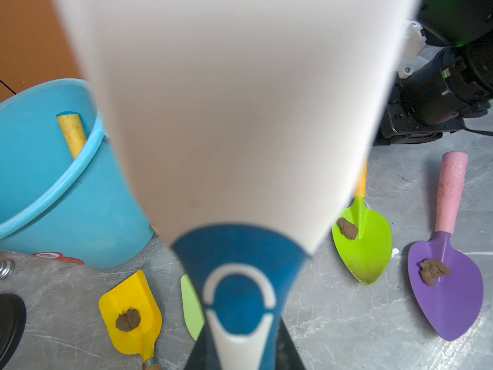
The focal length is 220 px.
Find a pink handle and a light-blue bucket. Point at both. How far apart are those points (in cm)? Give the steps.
Pink handle: pixel (455, 159), depth ≈ 28.4 cm
Light-blue bucket: pixel (20, 199), depth ≈ 30.7 cm
Difference in the image plane ≈ 57.9 cm
Depth difference = 30.7 - 28.4 = 2.3 cm
Total distance = sqrt(difference in the image plane^2 + depth difference^2) = sqrt(57.9^2 + 2.3^2) = 57.9 cm
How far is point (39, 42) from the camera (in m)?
0.393
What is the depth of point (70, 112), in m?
0.301
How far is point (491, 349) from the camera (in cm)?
22.5
